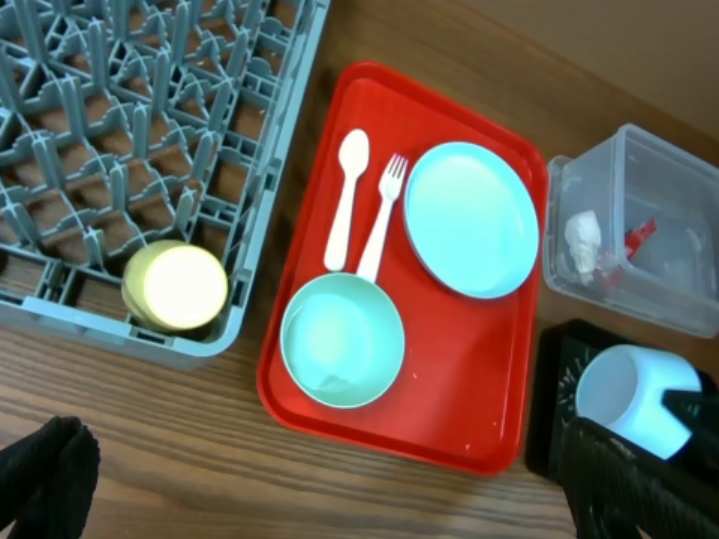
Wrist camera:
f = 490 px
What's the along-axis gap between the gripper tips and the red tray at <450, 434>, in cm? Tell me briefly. Approximately 30.6 centimeters.
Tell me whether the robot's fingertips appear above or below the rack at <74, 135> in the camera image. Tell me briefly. In the camera image, the robot's fingertips are below the rack at <74, 135>.
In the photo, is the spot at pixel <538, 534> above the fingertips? No.
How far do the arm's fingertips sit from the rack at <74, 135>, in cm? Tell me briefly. It measures 41.6 centimeters.
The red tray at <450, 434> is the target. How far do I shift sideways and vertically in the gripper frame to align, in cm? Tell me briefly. The gripper should go 12.5 centimeters right and 30.3 centimeters down.
